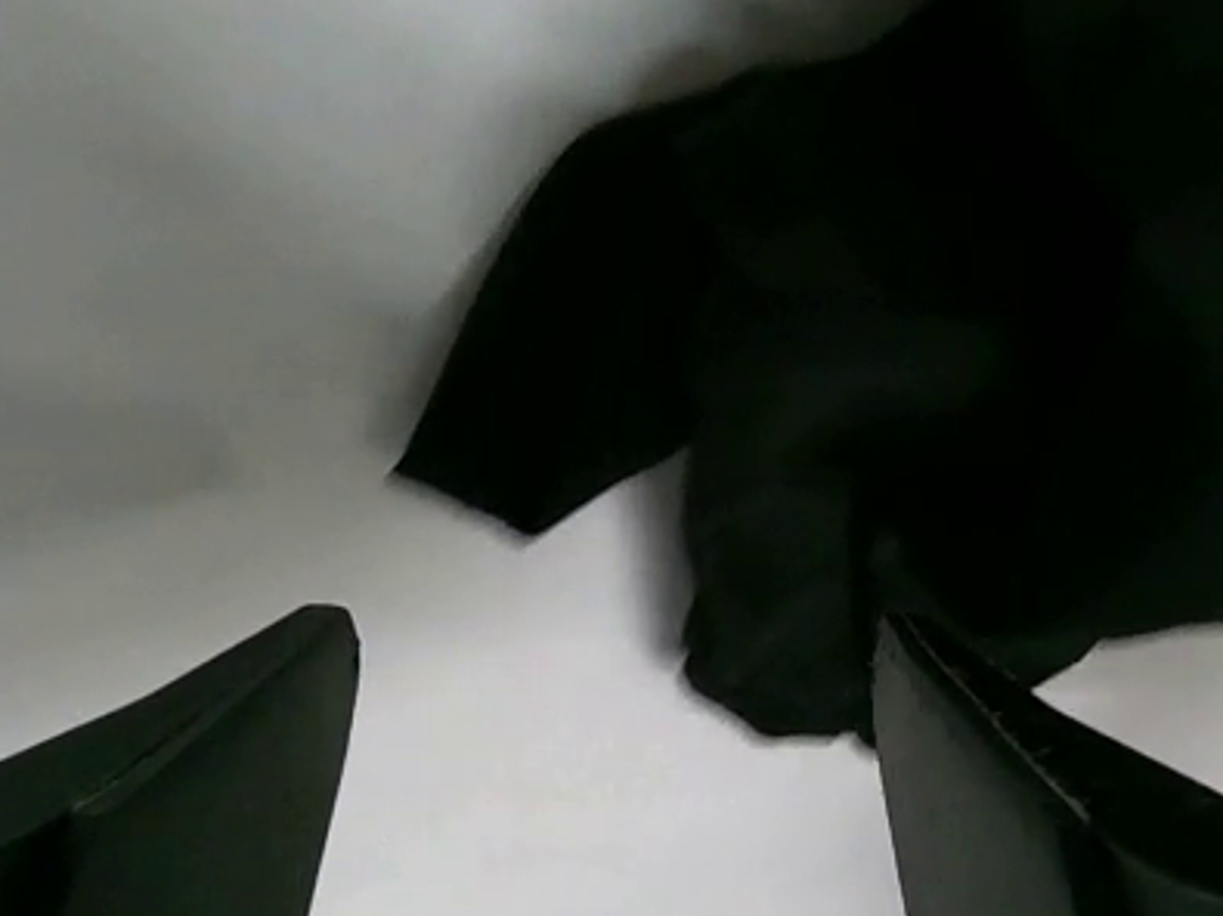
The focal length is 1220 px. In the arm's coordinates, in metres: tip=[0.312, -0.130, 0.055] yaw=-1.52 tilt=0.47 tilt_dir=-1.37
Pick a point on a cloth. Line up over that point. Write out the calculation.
Cloth: pixel (1209, 273)
Going straight down, the gripper lands at: (491, 436)
Error right in the image ≈ 0.063 m
Error up in the image ≈ 0.044 m
Image right, in the arm's axes = (cos(yaw), sin(yaw)) = (cos(-1.52), sin(-1.52)) = (0.051, -0.999)
Image up, in the arm's axes = (-sin(yaw), cos(yaw)) = (0.999, 0.051)
Move = error right × image right + error up × image up = 0.063 × (0.051, -0.999) + 0.044 × (0.999, 0.051) = (0.047, -0.061) m
New position = tip + move = (0.312, -0.130) + (0.047, -0.061) = (0.359, -0.191) m
Length of the move = √(0.047² + (-0.061)²) = 0.077 m
Lined up before the move (within 0.02 m)? 0.077 ≥ 0.02, so no
